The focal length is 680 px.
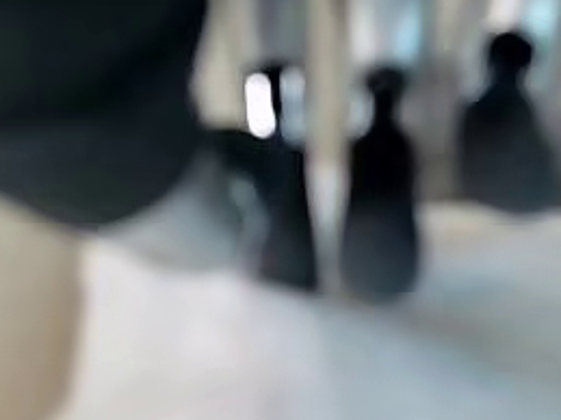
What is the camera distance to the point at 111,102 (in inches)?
3.02

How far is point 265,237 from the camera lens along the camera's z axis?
5.61 inches

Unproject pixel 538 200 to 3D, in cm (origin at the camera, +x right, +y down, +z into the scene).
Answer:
(4.4, -0.2, 11.4)

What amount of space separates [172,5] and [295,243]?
8.2 cm

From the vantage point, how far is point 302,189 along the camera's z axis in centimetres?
14.7

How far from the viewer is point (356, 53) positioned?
127 mm

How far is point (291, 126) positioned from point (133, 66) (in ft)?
0.21

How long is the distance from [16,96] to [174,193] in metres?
0.04

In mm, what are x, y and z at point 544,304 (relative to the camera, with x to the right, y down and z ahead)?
(77, 27, 192)

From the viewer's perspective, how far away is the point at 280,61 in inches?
5.09

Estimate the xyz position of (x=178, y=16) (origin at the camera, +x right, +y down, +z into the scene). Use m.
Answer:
(-0.010, -0.020, 0.073)

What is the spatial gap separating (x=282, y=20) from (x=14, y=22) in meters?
0.07

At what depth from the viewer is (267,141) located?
0.467ft

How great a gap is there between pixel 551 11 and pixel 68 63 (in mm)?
82

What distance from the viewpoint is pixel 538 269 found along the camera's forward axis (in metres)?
0.20

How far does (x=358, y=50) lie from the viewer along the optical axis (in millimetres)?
126

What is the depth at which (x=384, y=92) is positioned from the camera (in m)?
0.13
